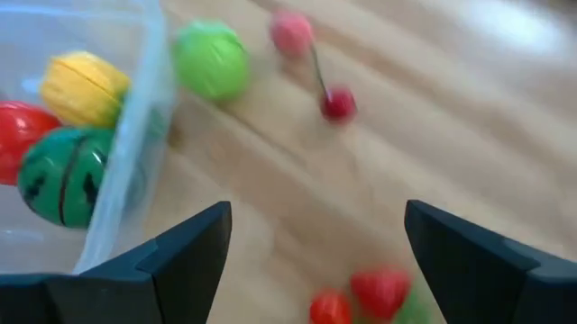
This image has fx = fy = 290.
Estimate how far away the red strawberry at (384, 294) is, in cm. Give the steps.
Real size ≈ 3.1 cm
Edge pixels: (357, 299), (410, 291)
Size in the image = √((410 - 357)² + (299 - 291)²) = 54 px
Distance from the camera = focal length · real size / size in the image = 290 · 3.1 / 54 = 16.6 cm
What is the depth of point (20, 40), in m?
0.245
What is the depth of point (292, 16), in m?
0.210
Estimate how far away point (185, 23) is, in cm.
24.2
